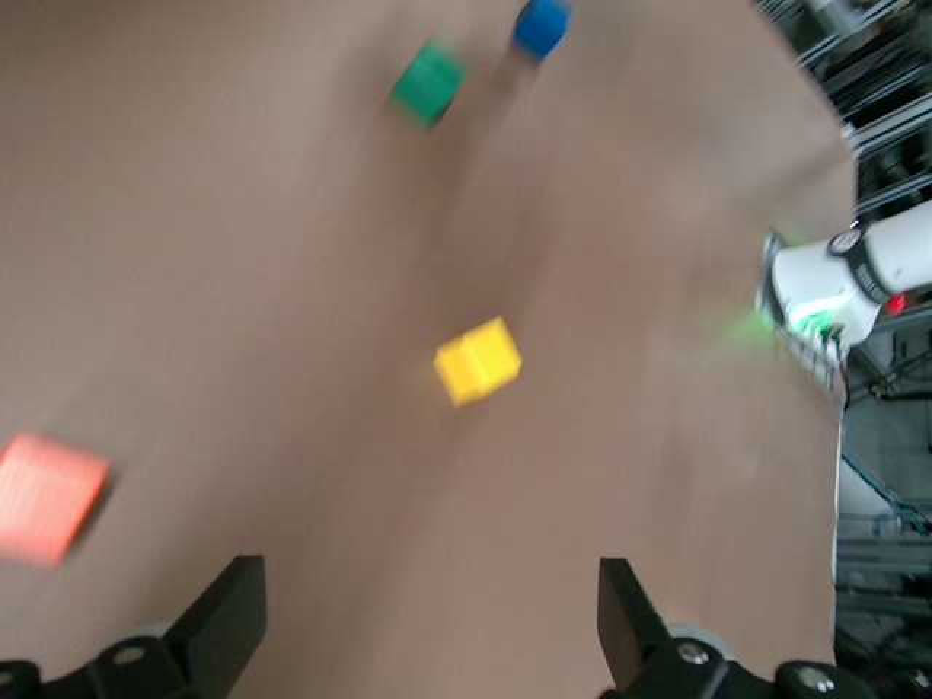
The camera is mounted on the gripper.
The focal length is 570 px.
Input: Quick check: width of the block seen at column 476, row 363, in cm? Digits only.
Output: 7.7
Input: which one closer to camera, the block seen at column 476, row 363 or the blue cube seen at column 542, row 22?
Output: block
